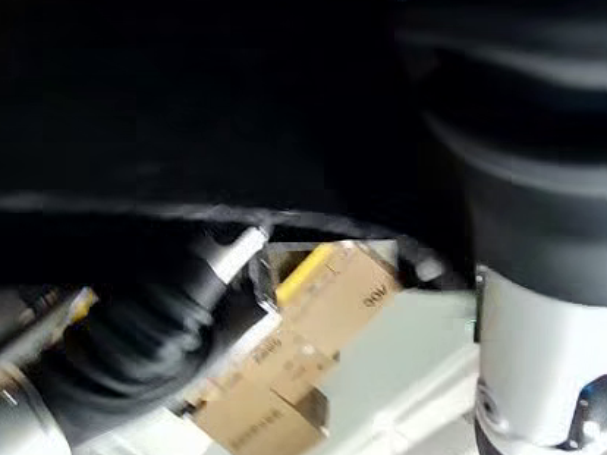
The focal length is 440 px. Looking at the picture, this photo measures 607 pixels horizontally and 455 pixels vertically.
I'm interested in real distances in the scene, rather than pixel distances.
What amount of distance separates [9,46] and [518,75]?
0.326 ft

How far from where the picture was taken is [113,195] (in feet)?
0.314

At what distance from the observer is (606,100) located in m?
0.059

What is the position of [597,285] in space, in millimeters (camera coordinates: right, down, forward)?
(59, 11, 84)

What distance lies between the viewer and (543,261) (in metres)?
0.082

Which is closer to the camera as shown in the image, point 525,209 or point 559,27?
point 559,27

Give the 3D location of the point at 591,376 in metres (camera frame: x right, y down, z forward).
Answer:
(0.072, 0.037, 0.105)

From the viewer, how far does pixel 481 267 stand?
0.339 feet

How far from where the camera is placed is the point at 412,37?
75 mm

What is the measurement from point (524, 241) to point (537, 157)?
0.024 m

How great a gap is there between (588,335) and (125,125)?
0.113 meters

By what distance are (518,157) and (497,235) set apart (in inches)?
1.00

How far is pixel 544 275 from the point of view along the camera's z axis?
0.282ft

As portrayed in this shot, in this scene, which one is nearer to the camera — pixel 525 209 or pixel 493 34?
pixel 493 34

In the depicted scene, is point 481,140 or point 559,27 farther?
point 481,140

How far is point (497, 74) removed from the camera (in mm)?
66

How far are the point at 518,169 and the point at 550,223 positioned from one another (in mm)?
16

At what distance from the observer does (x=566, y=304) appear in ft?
0.295

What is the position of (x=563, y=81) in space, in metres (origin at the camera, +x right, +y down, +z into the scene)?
(0.035, -0.020, 0.057)

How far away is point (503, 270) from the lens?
9.5cm

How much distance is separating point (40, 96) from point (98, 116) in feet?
0.037
